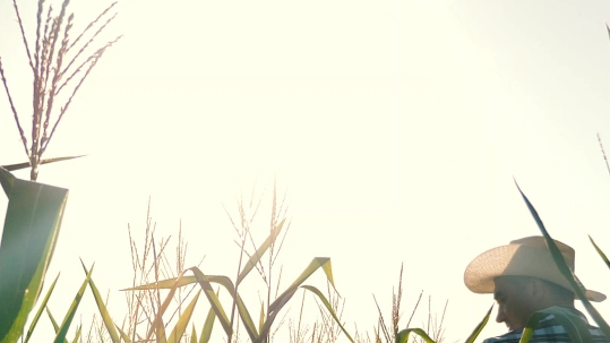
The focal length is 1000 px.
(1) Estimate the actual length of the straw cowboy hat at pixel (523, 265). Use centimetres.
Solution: It's about 37.1 centimetres long.
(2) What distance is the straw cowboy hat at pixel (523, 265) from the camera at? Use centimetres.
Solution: 267.4 centimetres or so.
